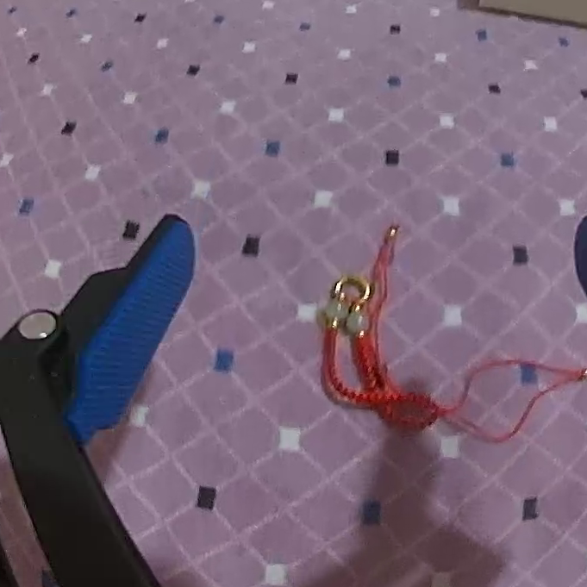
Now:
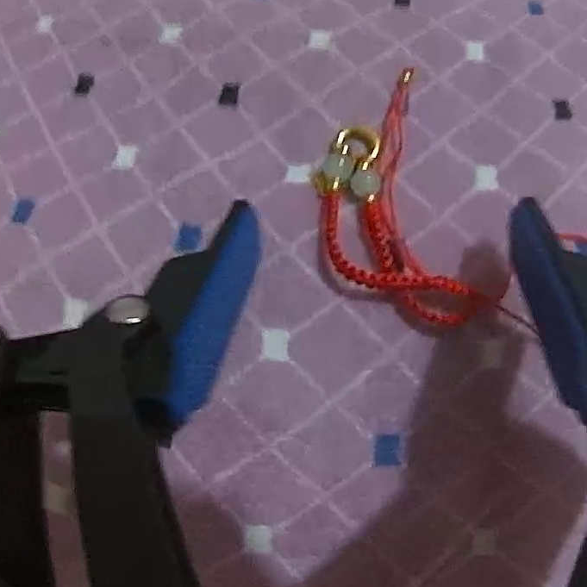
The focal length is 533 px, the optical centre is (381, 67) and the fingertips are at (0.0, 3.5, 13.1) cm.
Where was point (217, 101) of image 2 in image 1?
[242, 251]
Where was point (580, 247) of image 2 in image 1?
[523, 370]
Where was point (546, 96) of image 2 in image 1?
[508, 244]
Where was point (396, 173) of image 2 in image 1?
[381, 312]
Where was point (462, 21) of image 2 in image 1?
[442, 177]
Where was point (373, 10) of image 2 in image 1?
[368, 168]
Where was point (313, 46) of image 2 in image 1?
[318, 204]
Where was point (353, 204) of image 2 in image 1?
[348, 338]
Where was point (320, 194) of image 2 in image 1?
[323, 329]
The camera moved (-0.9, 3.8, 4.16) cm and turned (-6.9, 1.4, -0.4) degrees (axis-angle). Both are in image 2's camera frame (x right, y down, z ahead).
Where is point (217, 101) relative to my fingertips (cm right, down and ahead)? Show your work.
Same point in image 1: (242, 251)
Lens distortion: too large to triangulate
Depth by eye ≈ 16.1 cm
Right of the camera = (x − centre x) × depth ÷ focal length = (217 − 381) × 16.1 ÷ 533 = -5.0 cm
Down from the camera = (y − centre y) × depth ÷ focal length = (101 − 67) × 16.1 ÷ 533 = 1.0 cm
Offset = (right, down, depth) − fingertips = (-5.0, 1.0, 16.1) − (0.0, 3.5, 13.1) = (-5.0, -2.5, 3.0) cm
If I closed now, would that point be between the fingertips? no
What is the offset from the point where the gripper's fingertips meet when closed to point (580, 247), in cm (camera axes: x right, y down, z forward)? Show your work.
Same point in image 1: (523, 370)
Lens distortion: too large to triangulate
Depth by eye ≈ 13.6 cm
Right of the camera ≈ 5.6 cm
Down from the camera ≈ 5.1 cm
Offset = (right, down, depth) − fingertips = (5.6, 5.1, 13.6) − (0.0, 3.5, 13.1) = (5.6, 1.6, 0.5) cm
If I closed now, would that point be between the fingertips? no
